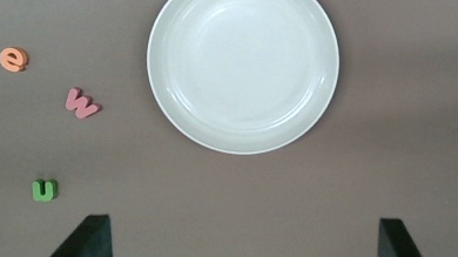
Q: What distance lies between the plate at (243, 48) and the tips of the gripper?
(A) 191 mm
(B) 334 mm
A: (B)
